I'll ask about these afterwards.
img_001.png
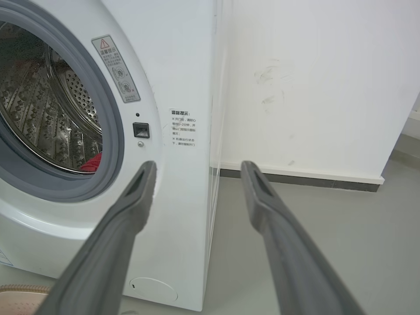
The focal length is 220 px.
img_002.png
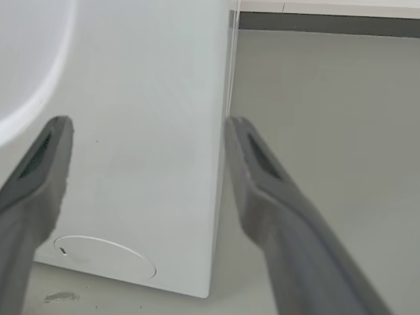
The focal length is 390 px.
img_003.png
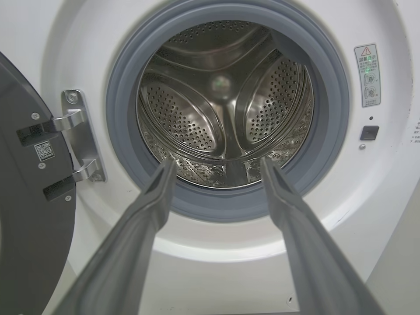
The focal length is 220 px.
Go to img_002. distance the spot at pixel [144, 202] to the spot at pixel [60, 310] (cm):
26.0
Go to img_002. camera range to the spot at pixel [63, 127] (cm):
9.7
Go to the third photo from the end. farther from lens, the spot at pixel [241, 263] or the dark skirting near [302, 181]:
dark skirting near [302, 181]
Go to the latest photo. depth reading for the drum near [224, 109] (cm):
69.6
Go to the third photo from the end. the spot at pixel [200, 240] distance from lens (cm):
37.7
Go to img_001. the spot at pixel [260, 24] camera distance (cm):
70.6
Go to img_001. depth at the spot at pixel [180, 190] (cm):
32.3
